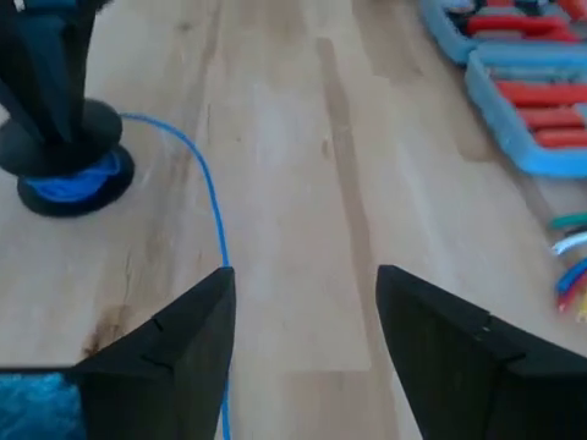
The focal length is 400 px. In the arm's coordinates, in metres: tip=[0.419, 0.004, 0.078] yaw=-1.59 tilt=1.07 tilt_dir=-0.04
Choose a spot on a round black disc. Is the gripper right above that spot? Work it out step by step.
Round black disc: pixel (42, 207)
Going straight down, the gripper lands at: (285, 387)
Gap right in the picture ≈ -0.135 m
Gap up in the picture ≈ 0.092 m
Picture right, in the arm's axes = (cos(yaw), sin(yaw)) = (cos(-1.59), sin(-1.59)) = (-0.019, -1.000)
Picture up, in the arm's axes = (-sin(yaw), cos(yaw)) = (1.000, -0.019)
Move = gap right × picture right + gap up × picture up = -0.135 × (-0.019, -1.000) + 0.092 × (1.000, -0.019) = (0.095, 0.133) m
Target = tip + move = (0.419, 0.004) + (0.095, 0.133) = (0.514, 0.137) m
Length of the move = √(0.095² + 0.133²) = 0.163 m
Lined up (within 0.02 m)? 0.163 ≥ 0.02, so no
